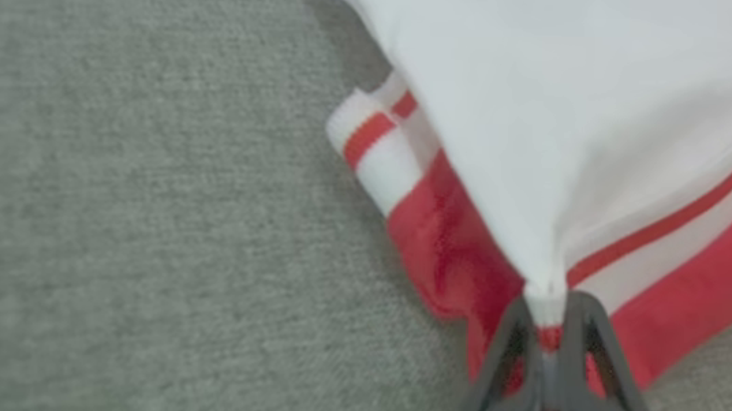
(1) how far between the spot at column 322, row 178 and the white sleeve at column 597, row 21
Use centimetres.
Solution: approx. 6.1 centimetres
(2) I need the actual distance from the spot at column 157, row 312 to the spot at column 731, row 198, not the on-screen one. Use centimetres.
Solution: approx. 9.9 centimetres
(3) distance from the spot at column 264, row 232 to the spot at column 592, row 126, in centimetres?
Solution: approx. 5.6 centimetres
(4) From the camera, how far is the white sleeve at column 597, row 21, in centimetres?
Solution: approx. 12.7 centimetres
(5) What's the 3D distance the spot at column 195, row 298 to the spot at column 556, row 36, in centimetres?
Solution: approx. 7.7 centimetres
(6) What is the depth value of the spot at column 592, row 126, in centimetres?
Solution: approx. 10.8 centimetres
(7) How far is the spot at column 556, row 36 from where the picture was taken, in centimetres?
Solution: approx. 12.4 centimetres
